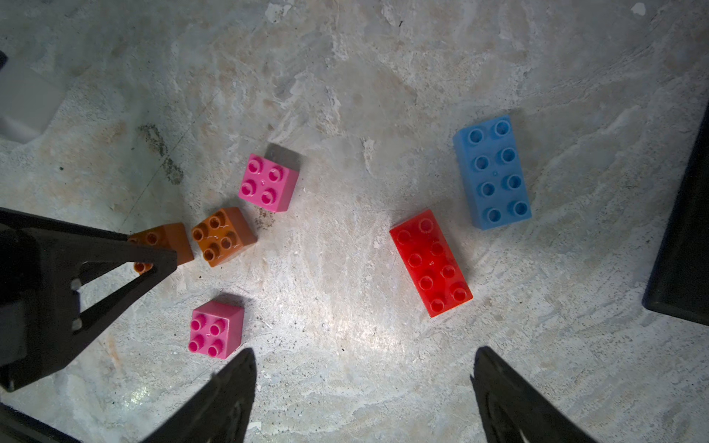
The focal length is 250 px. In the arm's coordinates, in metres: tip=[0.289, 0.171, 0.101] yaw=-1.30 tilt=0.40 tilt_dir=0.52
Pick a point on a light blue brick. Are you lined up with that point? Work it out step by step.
Light blue brick: at (486, 145)
Going straight down, the gripper lands at: (376, 279)
Error right in the picture ≈ 0.068 m
Error up in the picture ≈ 0.089 m
Picture right, in the arm's axes = (cos(yaw), sin(yaw)) = (cos(-1.30), sin(-1.30)) = (0.267, -0.964)
Picture up, in the arm's axes = (-sin(yaw), cos(yaw)) = (0.964, 0.267)
Move = error right · picture right + error up · picture up = 0.068 · (0.267, -0.964) + 0.089 · (0.964, 0.267) = (0.104, -0.042) m
New position = tip + move = (0.289, 0.171) + (0.104, -0.042) = (0.393, 0.129) m
Length of the move = √(0.104² + (-0.042)²) = 0.112 m
Lined up (within 0.02 m)? 0.112 ≥ 0.02, so no
